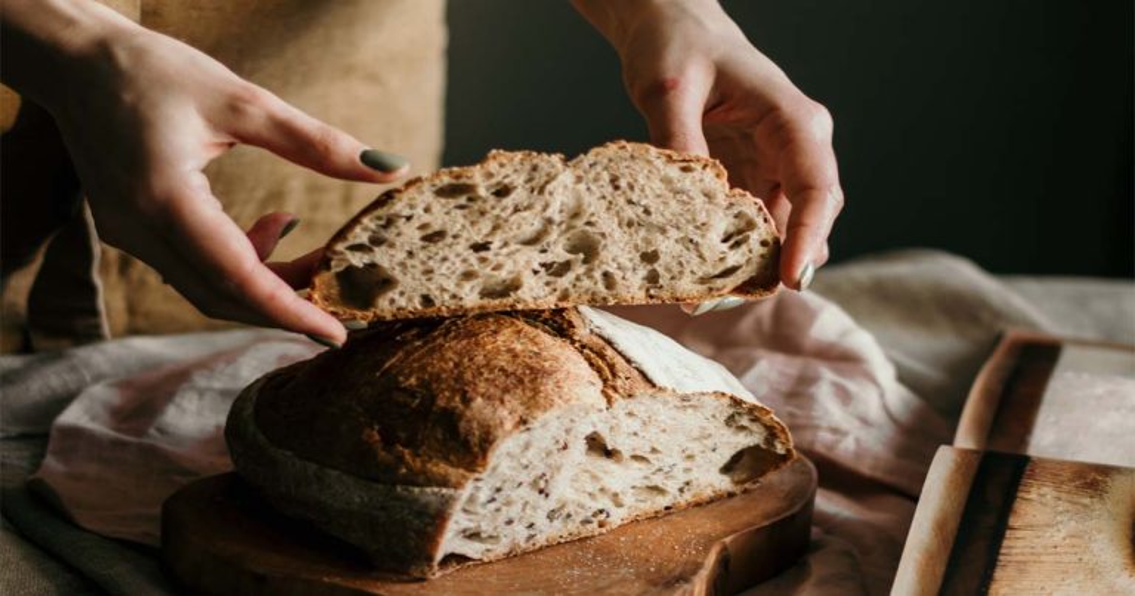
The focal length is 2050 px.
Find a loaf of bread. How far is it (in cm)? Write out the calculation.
Pixel: (497, 437)
Edges: (231, 450), (781, 423)
Apparent size = √((781 - 231)² + (450 - 423)²) = 551 px
Real size ≈ 22.0 cm
Depth = focal length × real size / apparent size = 2050 × 22.0 / 551 = 81.9 cm
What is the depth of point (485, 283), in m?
0.817
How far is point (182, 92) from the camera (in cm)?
75.8
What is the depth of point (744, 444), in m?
0.876
